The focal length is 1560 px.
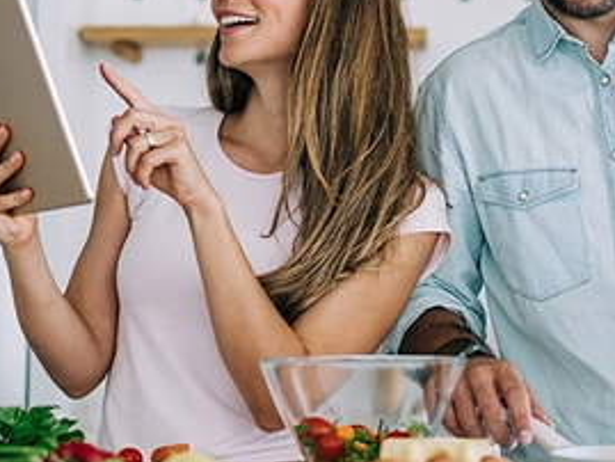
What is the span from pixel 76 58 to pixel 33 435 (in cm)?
202

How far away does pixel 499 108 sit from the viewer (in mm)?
2062

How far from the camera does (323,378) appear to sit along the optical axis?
138 centimetres

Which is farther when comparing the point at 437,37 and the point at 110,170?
the point at 437,37

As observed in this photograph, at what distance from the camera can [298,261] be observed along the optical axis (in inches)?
73.3

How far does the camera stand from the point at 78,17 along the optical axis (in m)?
3.33

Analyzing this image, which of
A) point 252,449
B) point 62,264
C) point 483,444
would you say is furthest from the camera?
point 62,264

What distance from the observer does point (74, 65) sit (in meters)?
3.31

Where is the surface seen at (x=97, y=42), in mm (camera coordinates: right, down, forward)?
(-454, -408, 3337)

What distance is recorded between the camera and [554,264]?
2.00 meters

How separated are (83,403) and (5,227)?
4.94 ft

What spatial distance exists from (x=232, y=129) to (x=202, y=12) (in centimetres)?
141

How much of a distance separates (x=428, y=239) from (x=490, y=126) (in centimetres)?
21

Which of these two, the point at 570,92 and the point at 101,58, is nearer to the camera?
the point at 570,92

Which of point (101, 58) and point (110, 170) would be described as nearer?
point (110, 170)

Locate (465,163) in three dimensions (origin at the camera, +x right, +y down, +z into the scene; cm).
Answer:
(20, -9, 207)

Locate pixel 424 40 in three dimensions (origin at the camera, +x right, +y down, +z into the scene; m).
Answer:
(0.24, -0.40, 3.31)

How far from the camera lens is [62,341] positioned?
1982 mm

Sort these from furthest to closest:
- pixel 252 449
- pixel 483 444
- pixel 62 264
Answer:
pixel 62 264 → pixel 252 449 → pixel 483 444

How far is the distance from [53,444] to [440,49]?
231 centimetres

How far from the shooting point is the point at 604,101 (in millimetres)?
2034

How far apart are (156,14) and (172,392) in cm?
176

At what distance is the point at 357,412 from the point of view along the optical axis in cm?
140
